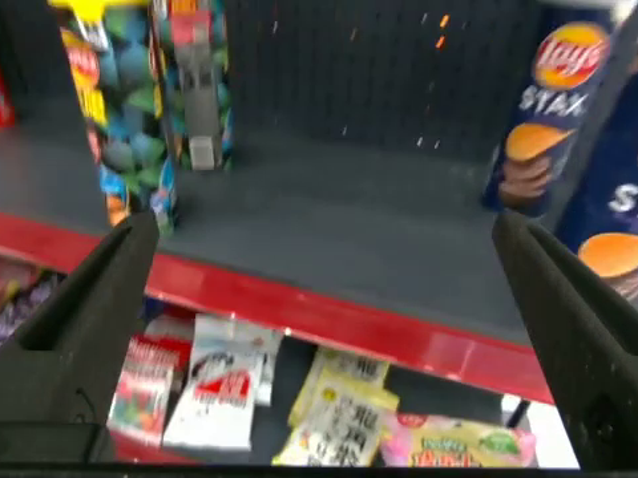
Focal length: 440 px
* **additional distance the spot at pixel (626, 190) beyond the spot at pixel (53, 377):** 0.198 metres
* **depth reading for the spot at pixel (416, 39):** 0.525 metres
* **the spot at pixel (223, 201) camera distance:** 0.462 metres
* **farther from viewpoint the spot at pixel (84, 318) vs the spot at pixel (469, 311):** the spot at pixel (469, 311)
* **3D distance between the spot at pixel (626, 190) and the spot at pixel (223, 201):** 0.343 metres
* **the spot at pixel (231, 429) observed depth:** 0.674 metres
